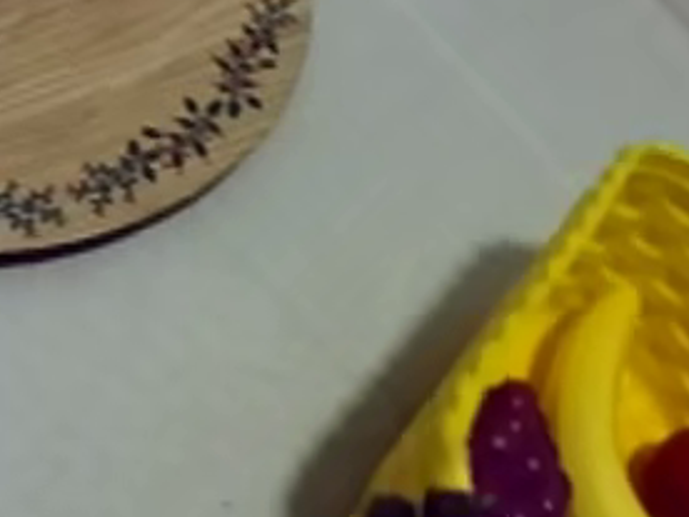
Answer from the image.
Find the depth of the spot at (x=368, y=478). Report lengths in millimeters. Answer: 336
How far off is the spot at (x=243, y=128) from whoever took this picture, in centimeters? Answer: 36
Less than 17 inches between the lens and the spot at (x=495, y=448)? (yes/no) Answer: Yes.
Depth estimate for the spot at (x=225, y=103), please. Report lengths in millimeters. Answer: 365
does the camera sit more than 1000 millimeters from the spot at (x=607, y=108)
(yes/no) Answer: No.
